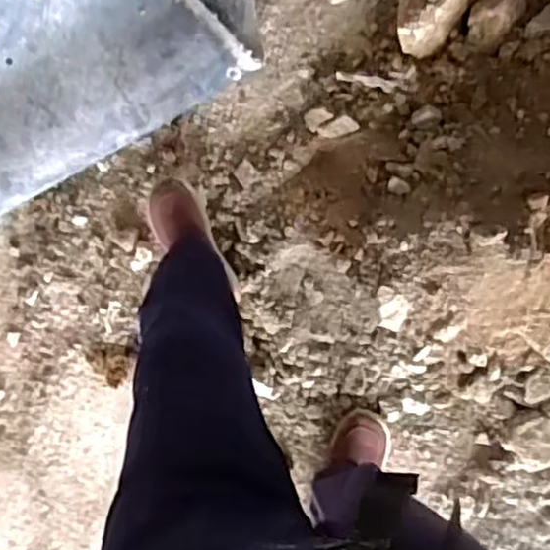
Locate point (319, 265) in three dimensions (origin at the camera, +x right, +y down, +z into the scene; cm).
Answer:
(7.6, -1.6, 121.5)

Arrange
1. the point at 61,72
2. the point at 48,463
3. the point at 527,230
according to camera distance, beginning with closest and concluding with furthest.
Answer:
the point at 527,230 < the point at 61,72 < the point at 48,463

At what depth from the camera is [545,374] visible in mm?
1173

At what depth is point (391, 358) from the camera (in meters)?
1.23

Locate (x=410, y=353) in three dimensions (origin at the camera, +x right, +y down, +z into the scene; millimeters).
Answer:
(229, 133, 1217)

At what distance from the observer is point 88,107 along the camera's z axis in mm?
1159

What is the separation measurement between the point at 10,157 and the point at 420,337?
744 mm

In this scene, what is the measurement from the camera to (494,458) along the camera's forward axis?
1250mm

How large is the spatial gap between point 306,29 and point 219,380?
73.9 centimetres

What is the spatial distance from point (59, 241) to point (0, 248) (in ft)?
0.38

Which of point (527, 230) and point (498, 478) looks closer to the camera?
point (527, 230)

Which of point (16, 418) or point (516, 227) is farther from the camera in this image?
point (16, 418)

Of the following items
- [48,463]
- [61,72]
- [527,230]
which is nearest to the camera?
[527,230]

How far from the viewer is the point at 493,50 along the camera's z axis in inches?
46.39

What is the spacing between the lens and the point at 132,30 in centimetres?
116.1

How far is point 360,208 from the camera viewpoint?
1.21 m

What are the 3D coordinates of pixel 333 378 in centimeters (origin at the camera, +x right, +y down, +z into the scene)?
(10.2, 17.9, 124.4)

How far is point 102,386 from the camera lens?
1.31 m

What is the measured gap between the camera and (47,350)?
1.30 metres

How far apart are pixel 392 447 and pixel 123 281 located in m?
0.56

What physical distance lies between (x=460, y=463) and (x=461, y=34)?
73.3 cm

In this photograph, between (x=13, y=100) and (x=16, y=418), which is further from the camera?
(x=16, y=418)

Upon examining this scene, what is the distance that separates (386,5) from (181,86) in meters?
0.40
